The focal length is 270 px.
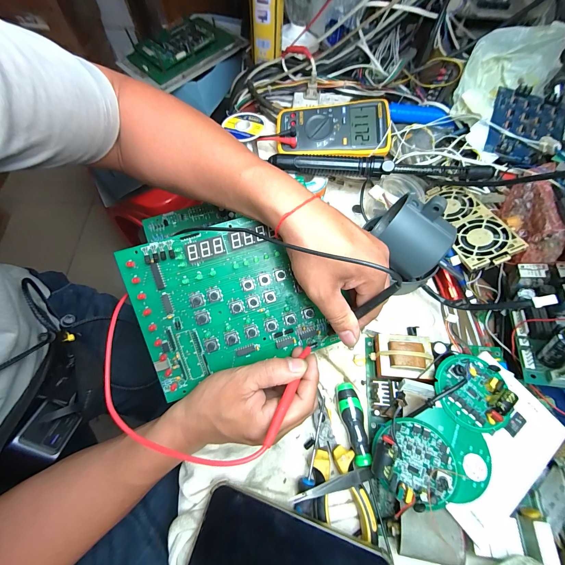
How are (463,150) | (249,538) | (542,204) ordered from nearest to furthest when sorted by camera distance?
(249,538) < (542,204) < (463,150)

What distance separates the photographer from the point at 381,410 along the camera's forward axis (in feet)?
0.961

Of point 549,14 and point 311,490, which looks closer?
point 311,490

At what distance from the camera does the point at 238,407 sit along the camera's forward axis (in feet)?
0.763

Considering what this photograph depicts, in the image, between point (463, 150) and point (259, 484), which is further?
point (463, 150)

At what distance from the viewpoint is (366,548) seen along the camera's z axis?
223mm

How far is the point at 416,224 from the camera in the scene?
298 mm

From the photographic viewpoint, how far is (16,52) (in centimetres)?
17.3

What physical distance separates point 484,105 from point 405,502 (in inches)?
20.81

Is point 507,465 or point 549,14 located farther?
point 549,14

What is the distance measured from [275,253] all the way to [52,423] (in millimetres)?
308

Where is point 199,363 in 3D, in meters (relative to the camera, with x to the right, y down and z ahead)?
(-0.087, 0.085, 0.281)

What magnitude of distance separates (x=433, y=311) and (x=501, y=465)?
168 millimetres

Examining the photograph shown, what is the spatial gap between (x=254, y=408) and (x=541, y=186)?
0.412 metres

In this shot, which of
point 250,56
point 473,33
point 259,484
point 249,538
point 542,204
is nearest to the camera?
point 249,538

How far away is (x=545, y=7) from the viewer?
0.428 metres

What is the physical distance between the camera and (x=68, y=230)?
1.187 meters

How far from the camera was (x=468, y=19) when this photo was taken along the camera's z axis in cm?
43.1

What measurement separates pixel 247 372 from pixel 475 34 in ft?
2.075

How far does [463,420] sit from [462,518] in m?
0.078

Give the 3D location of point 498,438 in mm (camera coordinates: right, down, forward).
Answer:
(203, 147, 252)

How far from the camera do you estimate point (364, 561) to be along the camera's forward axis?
0.220 m

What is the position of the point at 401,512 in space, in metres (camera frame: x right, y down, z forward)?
(0.106, 0.204, 0.238)
